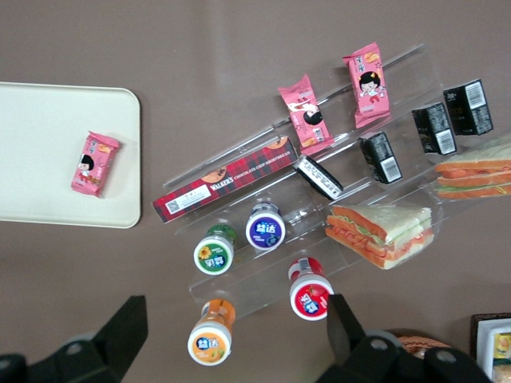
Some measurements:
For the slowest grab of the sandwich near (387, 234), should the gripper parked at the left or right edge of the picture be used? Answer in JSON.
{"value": "left"}
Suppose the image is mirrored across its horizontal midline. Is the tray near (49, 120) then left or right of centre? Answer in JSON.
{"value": "left"}
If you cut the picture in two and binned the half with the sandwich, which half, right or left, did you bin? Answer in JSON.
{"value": "right"}
